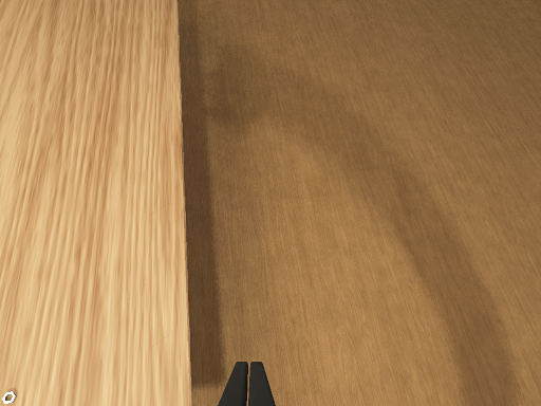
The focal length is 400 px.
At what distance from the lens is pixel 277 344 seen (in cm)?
106.6

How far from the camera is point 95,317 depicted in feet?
1.44

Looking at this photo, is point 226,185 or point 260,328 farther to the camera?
point 226,185

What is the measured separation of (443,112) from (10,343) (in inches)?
66.41

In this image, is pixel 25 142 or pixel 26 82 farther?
pixel 26 82

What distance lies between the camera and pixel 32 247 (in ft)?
1.55

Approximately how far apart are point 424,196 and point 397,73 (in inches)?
26.21

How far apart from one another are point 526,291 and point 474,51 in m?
1.26

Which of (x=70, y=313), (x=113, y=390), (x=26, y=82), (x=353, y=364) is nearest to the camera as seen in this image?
(x=113, y=390)

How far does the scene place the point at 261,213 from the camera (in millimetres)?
1287

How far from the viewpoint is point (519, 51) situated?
2.01m

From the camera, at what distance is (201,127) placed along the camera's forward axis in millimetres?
1458

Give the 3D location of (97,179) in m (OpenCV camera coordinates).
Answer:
(-0.231, -0.032, 0.537)

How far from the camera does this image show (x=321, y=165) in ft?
4.69

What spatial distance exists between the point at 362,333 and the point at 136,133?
83.2 centimetres

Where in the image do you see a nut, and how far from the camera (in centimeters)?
(6,395), 38.5 centimeters

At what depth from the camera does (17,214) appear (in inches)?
19.47

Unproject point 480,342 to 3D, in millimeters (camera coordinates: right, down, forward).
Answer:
(597, 395, 1141)
